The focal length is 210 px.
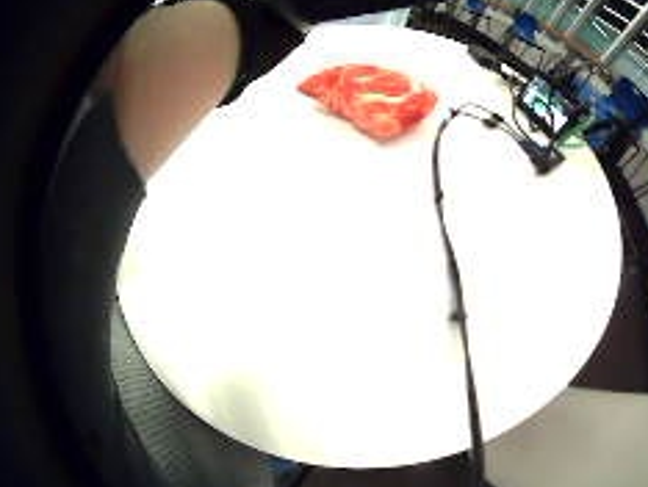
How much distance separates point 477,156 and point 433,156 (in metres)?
0.071

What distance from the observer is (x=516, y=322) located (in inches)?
5.34

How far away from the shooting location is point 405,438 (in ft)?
0.402

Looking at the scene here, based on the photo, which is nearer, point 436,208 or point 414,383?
point 414,383

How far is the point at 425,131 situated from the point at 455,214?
13.7cm

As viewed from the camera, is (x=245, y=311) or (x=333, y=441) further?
(x=245, y=311)

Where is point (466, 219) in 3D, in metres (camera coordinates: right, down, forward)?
(0.147, -0.028, 0.186)

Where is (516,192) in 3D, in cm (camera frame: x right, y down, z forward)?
(23.4, -7.2, 18.7)

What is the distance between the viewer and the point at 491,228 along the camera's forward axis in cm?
17.7

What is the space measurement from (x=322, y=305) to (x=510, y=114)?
46.4cm

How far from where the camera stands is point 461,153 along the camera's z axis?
224 millimetres

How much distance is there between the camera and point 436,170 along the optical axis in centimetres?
21.2

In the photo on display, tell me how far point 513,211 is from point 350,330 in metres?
0.228

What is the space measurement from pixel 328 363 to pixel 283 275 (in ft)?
0.302

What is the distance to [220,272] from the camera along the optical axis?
225 millimetres

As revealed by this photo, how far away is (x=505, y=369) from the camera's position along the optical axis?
0.123 metres

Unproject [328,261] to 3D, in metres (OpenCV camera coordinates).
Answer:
(0.004, 0.017, 0.201)

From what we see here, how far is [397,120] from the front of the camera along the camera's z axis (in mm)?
233

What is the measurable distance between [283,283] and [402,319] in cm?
11.6

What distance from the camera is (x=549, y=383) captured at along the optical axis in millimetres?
96
